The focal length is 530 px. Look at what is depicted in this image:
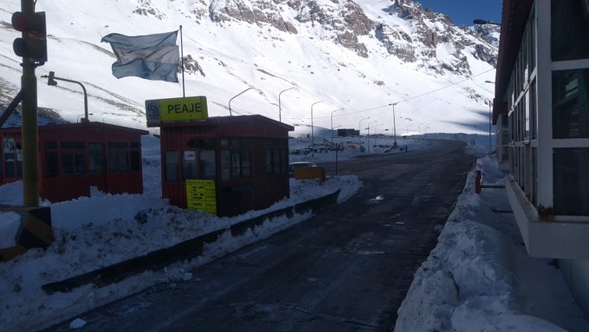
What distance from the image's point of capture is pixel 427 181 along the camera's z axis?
30.9 meters

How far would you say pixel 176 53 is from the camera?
18188 millimetres

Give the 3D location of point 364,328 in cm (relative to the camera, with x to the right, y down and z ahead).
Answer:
(98, 228, 738)

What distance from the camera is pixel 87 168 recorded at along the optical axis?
59.9ft

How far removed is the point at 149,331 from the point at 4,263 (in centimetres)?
287

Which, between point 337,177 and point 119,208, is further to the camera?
point 337,177

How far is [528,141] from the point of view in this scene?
6562mm

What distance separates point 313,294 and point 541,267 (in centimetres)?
489

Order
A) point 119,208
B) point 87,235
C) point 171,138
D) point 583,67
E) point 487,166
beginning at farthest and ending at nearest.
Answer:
point 487,166 → point 171,138 → point 119,208 → point 87,235 → point 583,67

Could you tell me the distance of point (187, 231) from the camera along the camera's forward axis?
40.0 ft

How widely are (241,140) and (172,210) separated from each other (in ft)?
11.1

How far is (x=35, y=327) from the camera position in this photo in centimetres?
739

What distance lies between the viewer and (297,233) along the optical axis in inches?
578

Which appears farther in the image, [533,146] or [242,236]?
[242,236]

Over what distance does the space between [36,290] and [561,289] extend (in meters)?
8.70

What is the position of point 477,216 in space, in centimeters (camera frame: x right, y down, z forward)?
(513, 141, 1475)

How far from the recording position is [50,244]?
9.21 metres

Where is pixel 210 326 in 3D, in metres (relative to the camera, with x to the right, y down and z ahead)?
(-1.19, 2.27, 7.48)

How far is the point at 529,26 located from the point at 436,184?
23.0 m

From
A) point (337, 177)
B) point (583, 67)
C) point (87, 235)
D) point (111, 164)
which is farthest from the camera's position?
point (337, 177)

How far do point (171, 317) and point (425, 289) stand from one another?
3833mm

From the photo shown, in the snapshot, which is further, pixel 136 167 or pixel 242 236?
pixel 136 167

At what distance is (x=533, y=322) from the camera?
5109 millimetres
